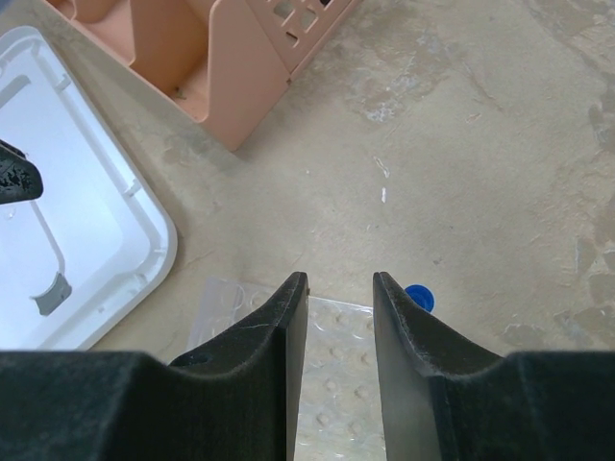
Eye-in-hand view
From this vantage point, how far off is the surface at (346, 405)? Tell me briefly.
Looks like 9.2in.

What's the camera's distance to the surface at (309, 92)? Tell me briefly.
Its depth is about 11.6in.

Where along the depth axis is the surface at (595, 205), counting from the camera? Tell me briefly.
Looks like 8.5in.

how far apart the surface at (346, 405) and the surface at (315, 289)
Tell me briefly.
2.7in

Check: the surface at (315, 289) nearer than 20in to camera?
Yep

